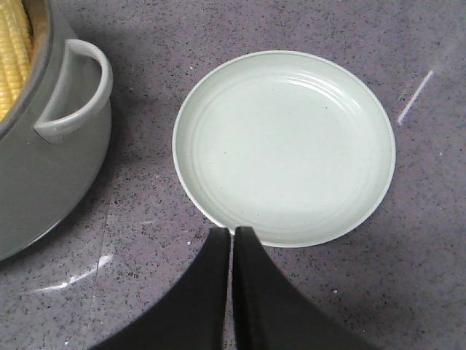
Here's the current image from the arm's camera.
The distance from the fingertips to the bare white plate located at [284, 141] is 9 in.
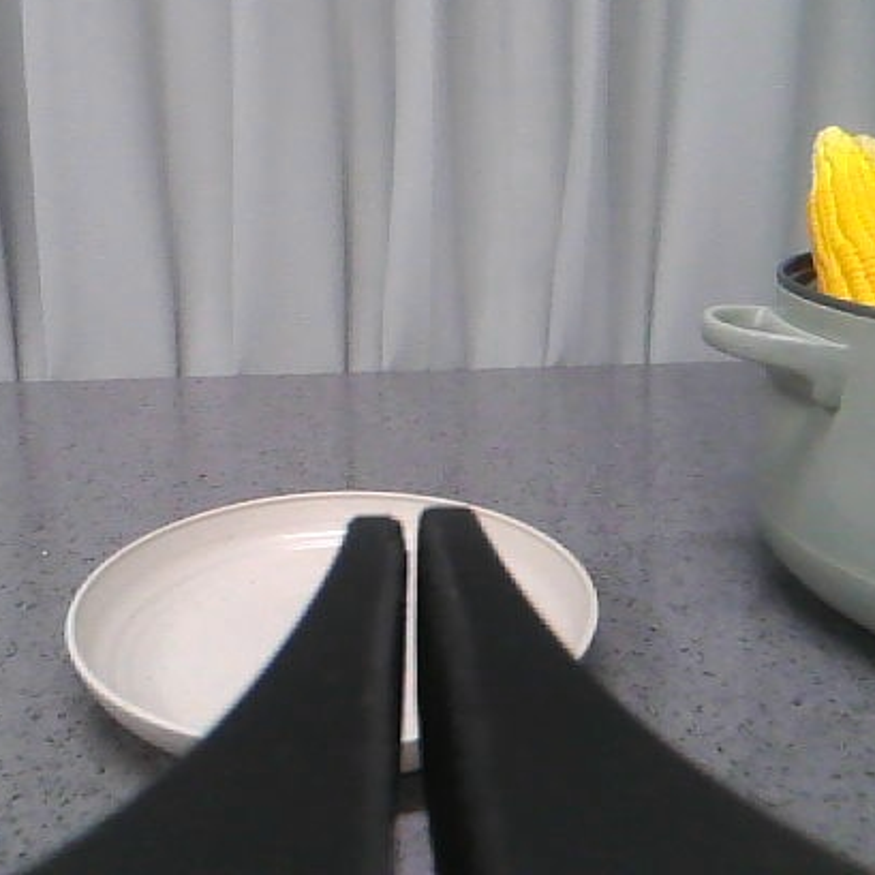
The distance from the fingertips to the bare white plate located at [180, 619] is 13 in.
